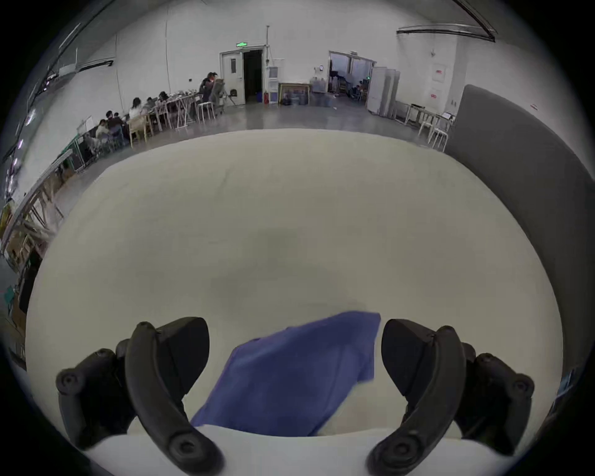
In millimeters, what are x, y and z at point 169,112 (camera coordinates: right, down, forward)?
(-3310, -3278, 2955)

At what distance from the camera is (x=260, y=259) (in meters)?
0.218

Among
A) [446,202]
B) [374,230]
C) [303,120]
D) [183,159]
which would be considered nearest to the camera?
[374,230]

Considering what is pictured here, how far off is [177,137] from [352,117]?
398.5cm

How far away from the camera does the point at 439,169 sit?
1.623 feet

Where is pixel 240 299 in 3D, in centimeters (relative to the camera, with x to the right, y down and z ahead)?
(-6.5, 6.9, 18.6)

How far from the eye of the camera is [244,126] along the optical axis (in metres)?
2.559

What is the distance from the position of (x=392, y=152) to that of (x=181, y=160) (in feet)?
2.301

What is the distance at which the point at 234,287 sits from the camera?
0.637ft

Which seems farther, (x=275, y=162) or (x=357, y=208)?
(x=275, y=162)

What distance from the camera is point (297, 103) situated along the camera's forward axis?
14.786 ft

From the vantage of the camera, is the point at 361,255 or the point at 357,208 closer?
the point at 361,255

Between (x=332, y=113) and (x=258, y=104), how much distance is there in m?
2.508

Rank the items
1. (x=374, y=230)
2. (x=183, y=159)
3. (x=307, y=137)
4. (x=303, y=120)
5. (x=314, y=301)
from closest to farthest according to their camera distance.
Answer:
1. (x=314, y=301)
2. (x=374, y=230)
3. (x=183, y=159)
4. (x=307, y=137)
5. (x=303, y=120)

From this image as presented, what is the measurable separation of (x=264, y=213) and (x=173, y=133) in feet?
13.742

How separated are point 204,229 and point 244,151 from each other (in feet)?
1.008

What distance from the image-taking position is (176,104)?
273.2 cm

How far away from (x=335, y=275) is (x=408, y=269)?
0.115 meters

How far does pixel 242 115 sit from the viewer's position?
3402mm

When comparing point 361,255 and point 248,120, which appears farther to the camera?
point 248,120

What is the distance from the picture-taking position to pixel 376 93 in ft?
13.876

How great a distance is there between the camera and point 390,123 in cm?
388.2

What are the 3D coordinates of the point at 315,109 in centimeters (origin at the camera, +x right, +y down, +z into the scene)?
(48.8, -361.6, 405.2)
